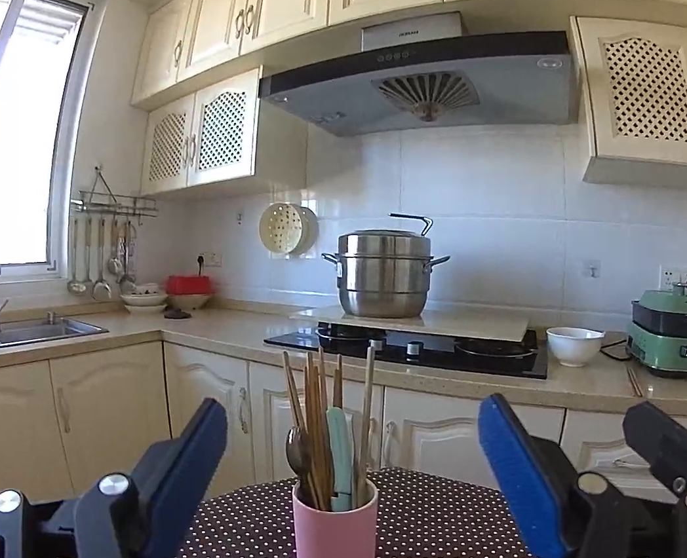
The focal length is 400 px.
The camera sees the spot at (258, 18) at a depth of 48.9 inches.
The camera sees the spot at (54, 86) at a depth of 53.3 inches.
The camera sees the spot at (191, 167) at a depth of 62.1 inches.
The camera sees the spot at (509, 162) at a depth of 50.0 inches.
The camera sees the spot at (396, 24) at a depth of 41.3 inches.
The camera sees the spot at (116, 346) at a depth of 43.8 inches.
